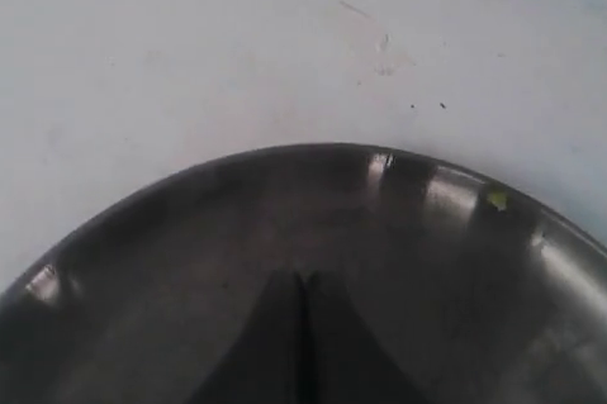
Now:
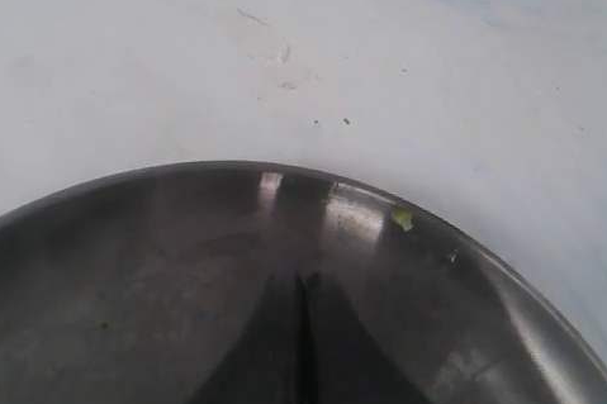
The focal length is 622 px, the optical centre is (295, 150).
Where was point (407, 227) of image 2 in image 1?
[501, 207]
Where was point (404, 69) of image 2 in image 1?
[501, 54]
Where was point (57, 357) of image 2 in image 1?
[190, 309]
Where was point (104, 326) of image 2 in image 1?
[227, 284]
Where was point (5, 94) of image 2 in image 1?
[140, 83]
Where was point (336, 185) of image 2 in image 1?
[435, 167]
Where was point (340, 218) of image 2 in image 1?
[437, 197]
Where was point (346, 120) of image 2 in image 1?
[442, 105]
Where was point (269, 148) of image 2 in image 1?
[368, 131]
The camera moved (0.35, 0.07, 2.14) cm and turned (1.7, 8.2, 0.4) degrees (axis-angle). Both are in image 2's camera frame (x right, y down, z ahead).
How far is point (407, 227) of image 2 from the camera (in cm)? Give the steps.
In image 1: (501, 207)
Lens distortion: small
Without the rotation = (501, 207) rotated by (-1.7, -8.2, -0.4) degrees = (407, 222)
Disparity in y = 222 - 227 = -5 px, too small to triangulate
Depth ≈ 23.3 cm
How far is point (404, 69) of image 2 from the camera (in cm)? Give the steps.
In image 1: (501, 54)
Lens distortion: small
Without the rotation = (501, 54) rotated by (-1.7, -8.2, -0.4) degrees = (405, 75)
Disparity in y = 75 - 69 = 6 px, too small to triangulate
Depth ≈ 29.2 cm
